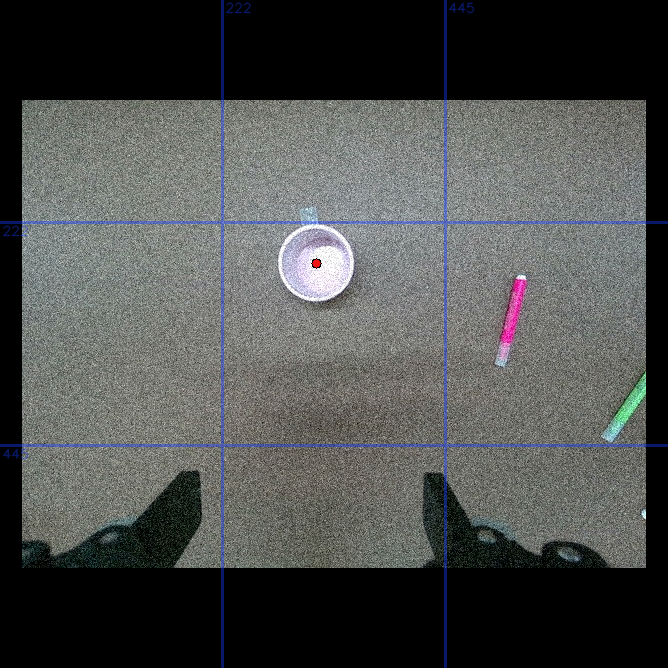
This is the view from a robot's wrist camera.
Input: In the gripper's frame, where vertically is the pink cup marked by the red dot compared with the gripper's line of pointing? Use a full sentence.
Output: Relative to where the jaws point in the wrist view, the pink cup marked by the red dot is 13.5 centimeters up.
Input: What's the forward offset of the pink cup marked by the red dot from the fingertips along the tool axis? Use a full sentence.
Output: The axial distance from the jaws to the pink cup marked by the red dot is 38.1 centimeters.
